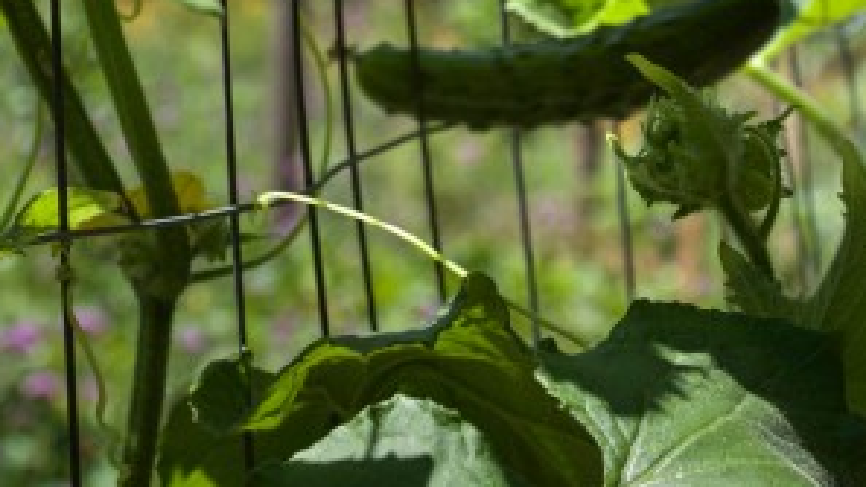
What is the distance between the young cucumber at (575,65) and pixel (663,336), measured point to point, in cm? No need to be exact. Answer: 17 centimeters
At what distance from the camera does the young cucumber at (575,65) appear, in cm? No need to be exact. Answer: 102 centimeters
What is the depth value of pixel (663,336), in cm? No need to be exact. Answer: 86 centimeters
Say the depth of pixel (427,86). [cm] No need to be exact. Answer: 105 centimeters
